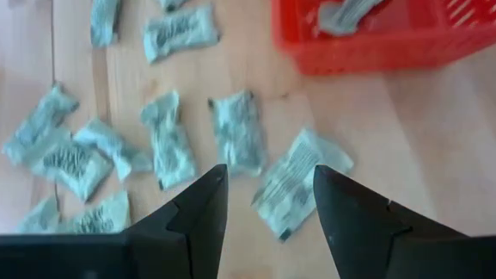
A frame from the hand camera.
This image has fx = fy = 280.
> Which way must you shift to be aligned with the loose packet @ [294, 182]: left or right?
right
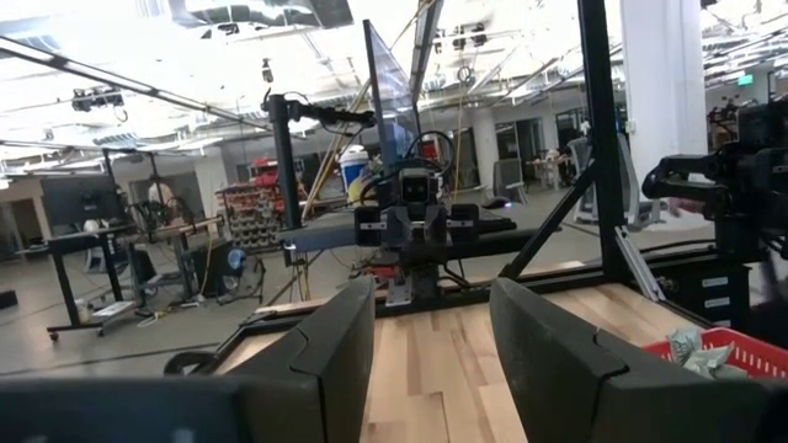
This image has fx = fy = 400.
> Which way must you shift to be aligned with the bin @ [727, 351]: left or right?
right
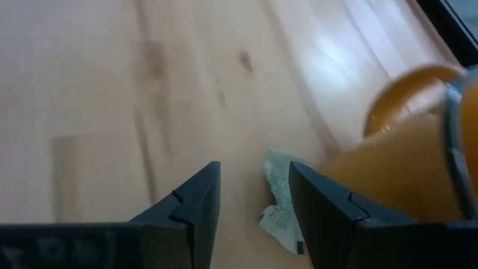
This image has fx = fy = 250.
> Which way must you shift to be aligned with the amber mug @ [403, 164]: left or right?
right
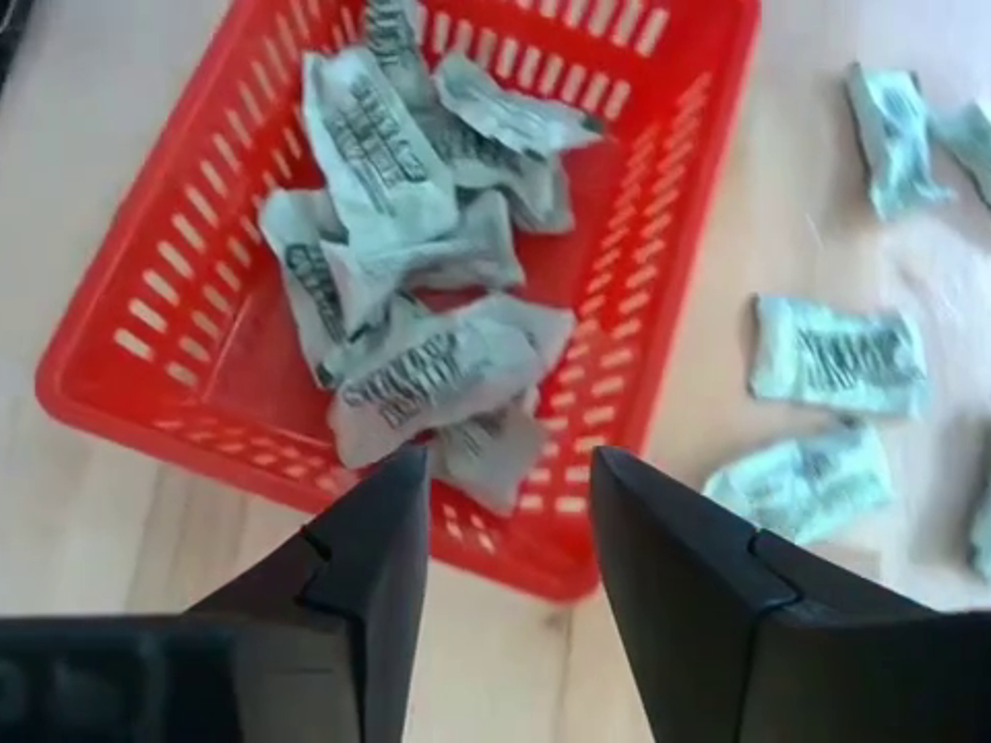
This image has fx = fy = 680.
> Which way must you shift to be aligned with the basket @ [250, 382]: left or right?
left
